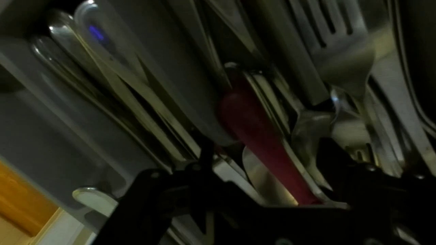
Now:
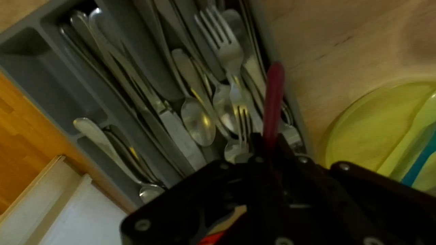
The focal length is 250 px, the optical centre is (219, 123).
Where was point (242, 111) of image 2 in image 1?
[357, 156]
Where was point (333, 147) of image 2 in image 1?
out of view
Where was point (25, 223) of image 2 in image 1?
out of view
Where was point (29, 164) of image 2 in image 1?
hidden
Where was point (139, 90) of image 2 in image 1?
[173, 134]
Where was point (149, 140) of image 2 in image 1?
hidden
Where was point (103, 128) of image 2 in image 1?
[120, 199]
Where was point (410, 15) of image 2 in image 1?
out of view
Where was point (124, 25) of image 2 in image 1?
[138, 24]
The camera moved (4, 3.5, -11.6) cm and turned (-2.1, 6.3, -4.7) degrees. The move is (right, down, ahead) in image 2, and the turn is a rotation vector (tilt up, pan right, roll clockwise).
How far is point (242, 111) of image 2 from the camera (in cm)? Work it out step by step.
Same point in image 1: (357, 156)
Lens distortion: small
With the camera's turn undone = (357, 156) rotated by (2.1, -6.3, 4.7) degrees = (320, 155)
Shift in x = 320 − 242 = 78 px
Pixels from centre = 320 − 219 = 101 px
Depth = (focal length × move right − pixels from centre × move ahead) ÷ shift = (250 × 4 − 101 × (-11.6)) ÷ 78 = (1000 − (-1171.6)) ÷ 78 = 2171.6 ÷ 78 = 27.8 cm
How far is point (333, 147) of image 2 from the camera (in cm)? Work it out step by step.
Same point in image 1: out of view, so can't triangulate
Estimated depth ≈ 33.7 cm
